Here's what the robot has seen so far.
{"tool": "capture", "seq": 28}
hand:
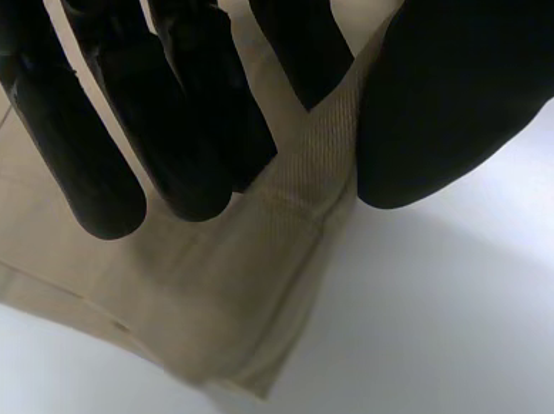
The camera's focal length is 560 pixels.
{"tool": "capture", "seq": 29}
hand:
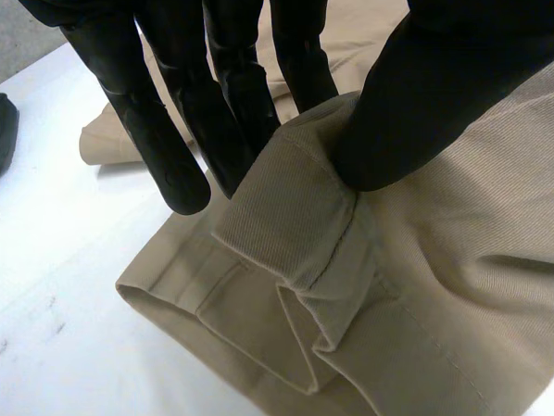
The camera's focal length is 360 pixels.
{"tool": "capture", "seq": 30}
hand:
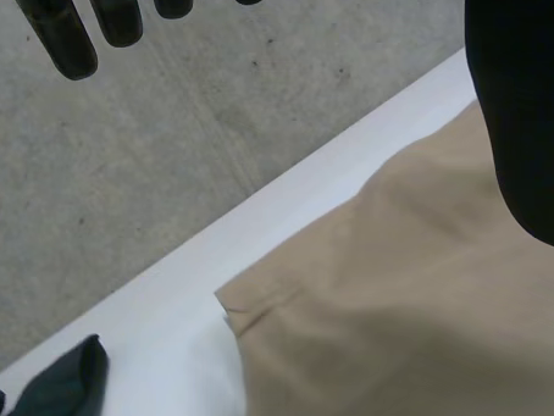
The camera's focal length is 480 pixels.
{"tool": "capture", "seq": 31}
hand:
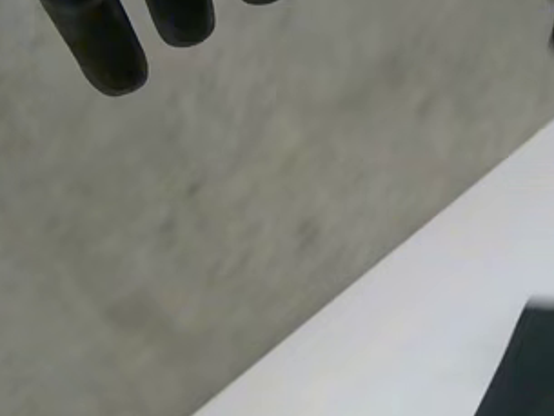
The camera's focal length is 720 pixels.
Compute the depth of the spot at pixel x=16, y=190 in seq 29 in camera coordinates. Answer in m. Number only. 0.33
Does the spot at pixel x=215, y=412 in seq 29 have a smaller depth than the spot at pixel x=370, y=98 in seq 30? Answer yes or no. yes
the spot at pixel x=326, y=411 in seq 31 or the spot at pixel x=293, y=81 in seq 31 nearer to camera spot at pixel x=326, y=411 in seq 31
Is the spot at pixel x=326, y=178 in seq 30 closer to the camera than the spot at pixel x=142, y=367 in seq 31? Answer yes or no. yes
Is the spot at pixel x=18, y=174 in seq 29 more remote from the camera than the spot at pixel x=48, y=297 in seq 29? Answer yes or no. yes
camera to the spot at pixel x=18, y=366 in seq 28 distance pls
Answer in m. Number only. 0.21
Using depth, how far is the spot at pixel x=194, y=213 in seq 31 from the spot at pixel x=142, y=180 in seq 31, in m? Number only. 0.05
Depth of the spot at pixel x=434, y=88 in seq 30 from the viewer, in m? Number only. 0.64
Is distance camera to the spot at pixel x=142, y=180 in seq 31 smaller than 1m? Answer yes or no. yes
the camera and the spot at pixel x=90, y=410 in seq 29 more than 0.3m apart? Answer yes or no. no
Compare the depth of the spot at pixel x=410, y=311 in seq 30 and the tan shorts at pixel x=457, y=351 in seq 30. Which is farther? spot at pixel x=410, y=311 in seq 30
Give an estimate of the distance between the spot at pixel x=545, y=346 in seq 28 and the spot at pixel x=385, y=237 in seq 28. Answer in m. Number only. 0.06
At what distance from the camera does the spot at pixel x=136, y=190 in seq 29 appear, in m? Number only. 0.26
